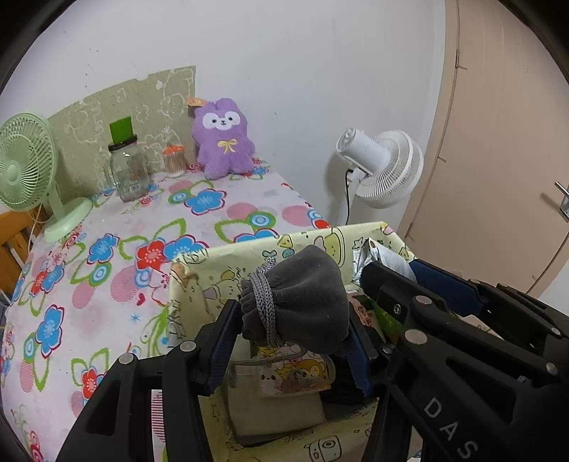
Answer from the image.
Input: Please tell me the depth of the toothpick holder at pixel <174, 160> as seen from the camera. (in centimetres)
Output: It's about 45.1 centimetres away.
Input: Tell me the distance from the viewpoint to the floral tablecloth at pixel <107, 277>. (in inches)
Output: The camera is 9.7 inches from the floral tablecloth at pixel <107, 277>.
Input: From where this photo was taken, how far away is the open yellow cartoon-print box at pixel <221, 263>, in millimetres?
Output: Maybe 165 millimetres.
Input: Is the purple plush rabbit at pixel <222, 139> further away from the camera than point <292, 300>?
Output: Yep.
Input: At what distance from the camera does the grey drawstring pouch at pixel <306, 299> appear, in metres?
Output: That's 0.098 metres.
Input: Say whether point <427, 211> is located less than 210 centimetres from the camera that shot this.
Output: Yep.
